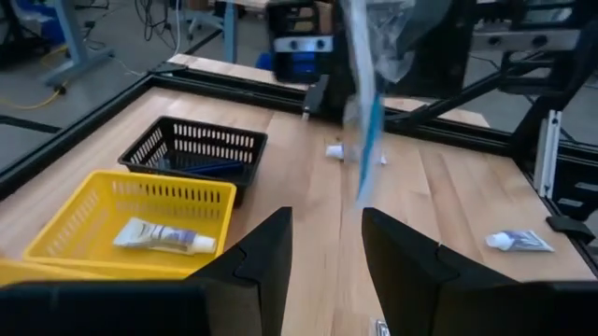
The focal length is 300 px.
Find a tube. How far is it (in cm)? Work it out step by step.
Location: (164, 237)
Opposite edges: (163, 250), (166, 226)
Apparent size = sqrt((166 - 163)^2 + (250 - 226)^2) = 24 px
Physical size: about 2.5 cm
Depth = focal length * physical size / apparent size = 300 * 2.5 / 24 = 31.2 cm
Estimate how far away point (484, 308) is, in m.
0.045
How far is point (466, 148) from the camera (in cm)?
59.3
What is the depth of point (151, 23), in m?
3.180
